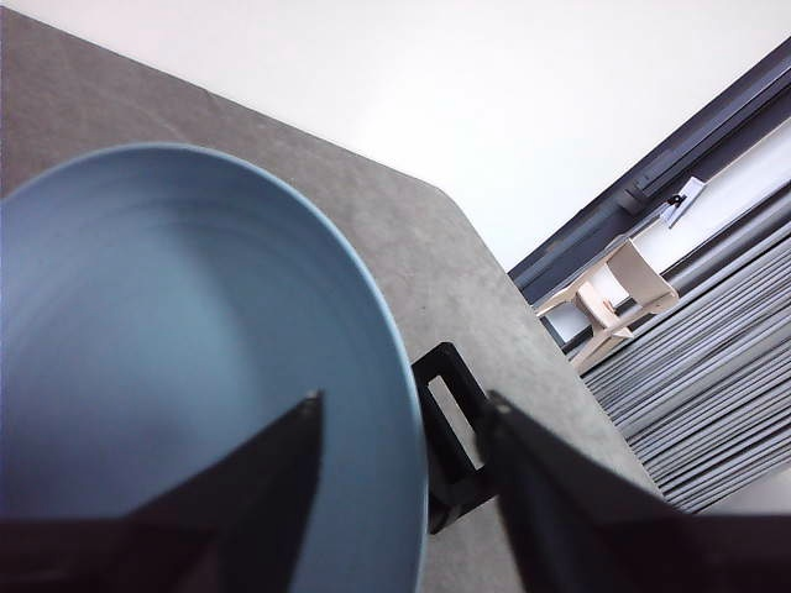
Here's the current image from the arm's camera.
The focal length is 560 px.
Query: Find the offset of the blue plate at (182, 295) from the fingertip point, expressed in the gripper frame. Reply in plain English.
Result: The fingertips need to go 0.077 m to the left, 0.004 m up and 0.074 m forward.
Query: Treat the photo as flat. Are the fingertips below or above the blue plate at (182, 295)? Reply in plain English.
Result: The fingertips appear below the blue plate at (182, 295) in the photo.
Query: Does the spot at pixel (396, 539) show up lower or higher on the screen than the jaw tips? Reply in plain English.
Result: The spot at pixel (396, 539) is lower in the picture.
